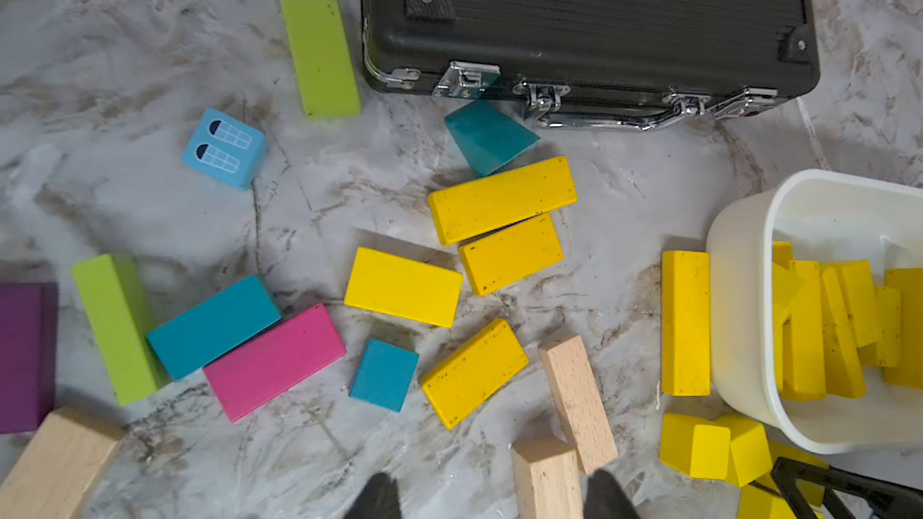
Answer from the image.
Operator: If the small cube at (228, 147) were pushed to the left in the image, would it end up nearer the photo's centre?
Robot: no
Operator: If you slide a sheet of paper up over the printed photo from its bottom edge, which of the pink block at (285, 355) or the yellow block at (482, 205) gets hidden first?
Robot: the pink block
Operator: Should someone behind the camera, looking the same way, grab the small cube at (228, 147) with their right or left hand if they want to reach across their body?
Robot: right
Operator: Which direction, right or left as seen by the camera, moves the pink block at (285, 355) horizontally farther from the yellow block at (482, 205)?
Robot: left
